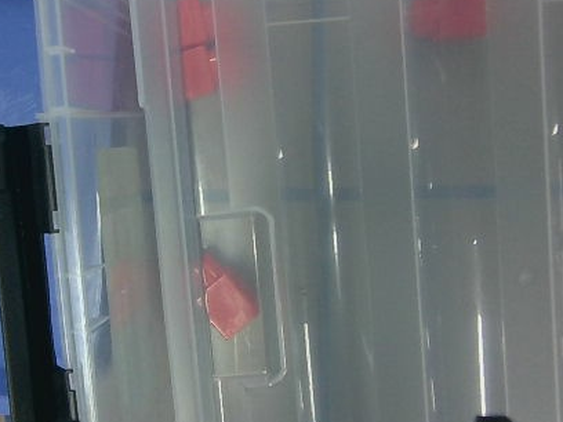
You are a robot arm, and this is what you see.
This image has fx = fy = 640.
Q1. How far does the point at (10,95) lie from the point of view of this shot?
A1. 45.3 cm

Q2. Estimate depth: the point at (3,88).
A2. 45.2 cm

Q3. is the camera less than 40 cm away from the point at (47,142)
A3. yes

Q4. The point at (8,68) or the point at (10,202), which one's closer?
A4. the point at (10,202)

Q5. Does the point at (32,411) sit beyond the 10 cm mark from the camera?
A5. yes

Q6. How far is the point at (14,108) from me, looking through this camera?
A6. 45.4 cm

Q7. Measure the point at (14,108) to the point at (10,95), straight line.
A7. 0.9 cm

